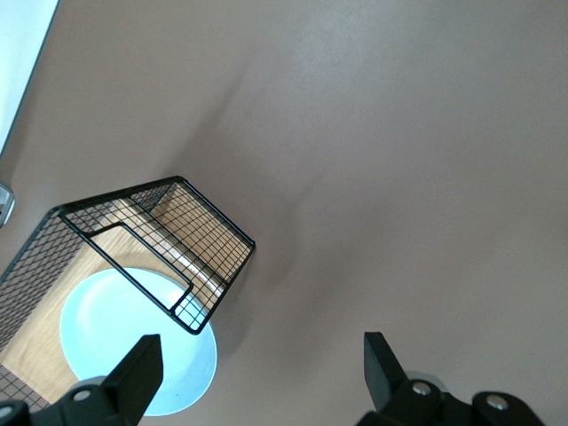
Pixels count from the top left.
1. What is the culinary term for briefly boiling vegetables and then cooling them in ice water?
Blanching
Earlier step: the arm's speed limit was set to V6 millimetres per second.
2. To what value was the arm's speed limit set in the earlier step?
The arm's speed limit was set to V6 millimetres per second.
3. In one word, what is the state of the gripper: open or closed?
Open
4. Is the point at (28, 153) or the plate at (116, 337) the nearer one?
plate at (116, 337)
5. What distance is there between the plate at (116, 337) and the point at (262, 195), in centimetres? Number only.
26.0
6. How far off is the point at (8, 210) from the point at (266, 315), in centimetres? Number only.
46.0
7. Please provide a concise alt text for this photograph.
A pale plate rests against a black wire basket with a wooden base, viewed from above a robot gripper.
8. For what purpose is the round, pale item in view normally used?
It is normally used for serving or holding food.
